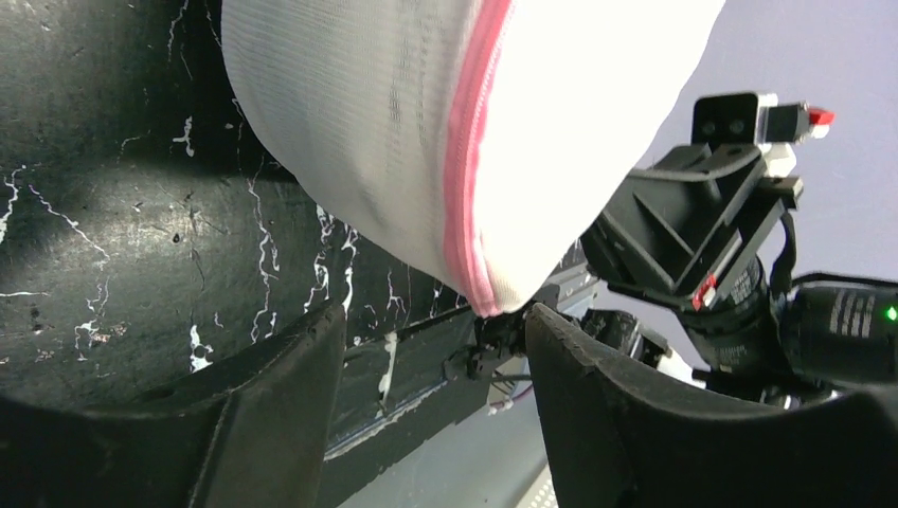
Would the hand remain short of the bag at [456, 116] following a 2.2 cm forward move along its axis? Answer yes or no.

No.

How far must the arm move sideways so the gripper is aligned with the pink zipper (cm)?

0.8 cm to the right.

